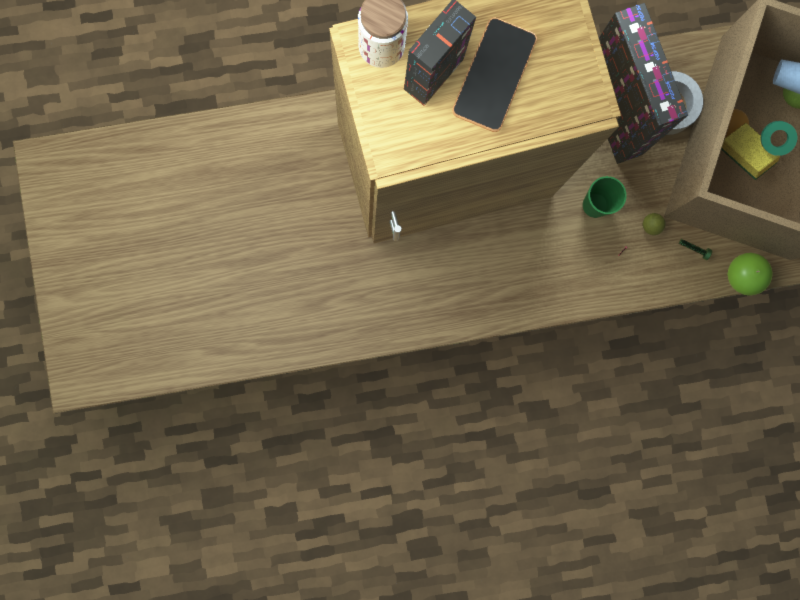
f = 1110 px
Query: Which one's further back, the box near x=639, y=83 or the jar near x=382, y=31?
Result: the box
Query: Checking: how far is the phone near x=494, y=74 from my camera right now? Round it.
Result: 1.6m
Query: How much distance separates the camera from the spot at pixel x=773, y=244? Round it.
Result: 2.1m
Query: For this image, is the spot at pixel x=408, y=42 less than 3.2m away from the camera?
Result: yes
Query: Distance of the spot at pixel x=761, y=125 from the lens? Round it.
Result: 2.2m
Query: I'm trying to figure out if the spot at pixel x=481, y=209 or the spot at pixel x=763, y=459 is closer to the camera. Which?
Result: the spot at pixel x=481, y=209
Query: How far does the spot at pixel x=331, y=128 lie from the point of view of this shot? Round it.
Result: 2.1m
Query: Camera-to-spot at pixel x=56, y=303 range? Round it.
Result: 2.1m
